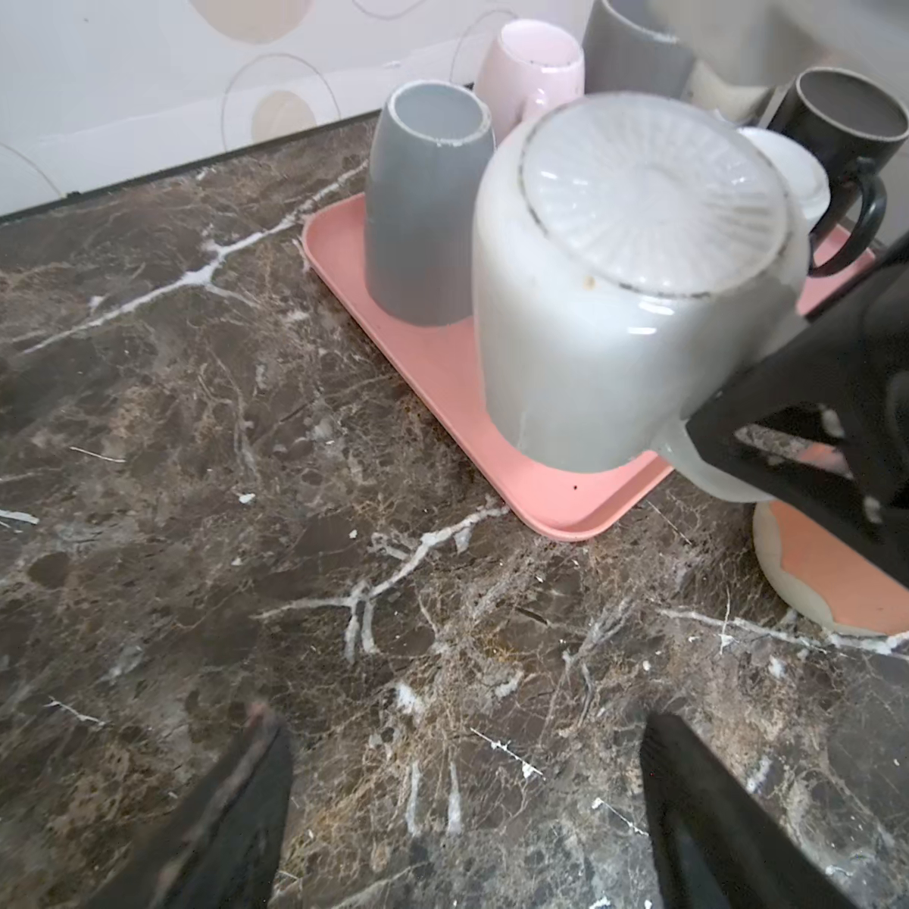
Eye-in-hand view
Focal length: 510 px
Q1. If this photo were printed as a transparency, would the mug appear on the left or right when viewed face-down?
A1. Left.

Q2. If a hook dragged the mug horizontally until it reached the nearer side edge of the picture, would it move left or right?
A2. Right.

